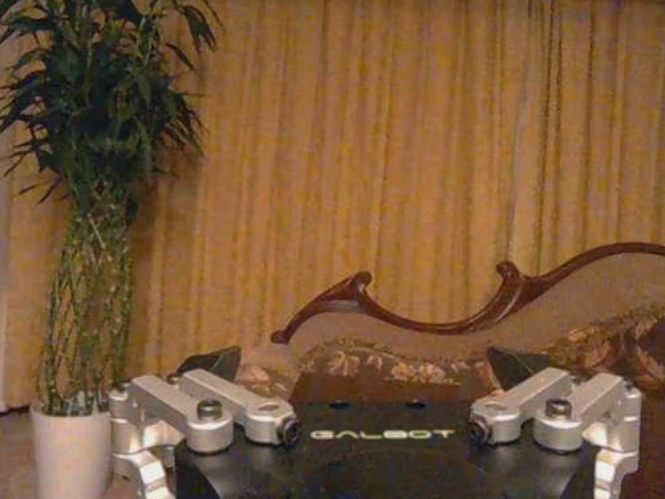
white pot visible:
true
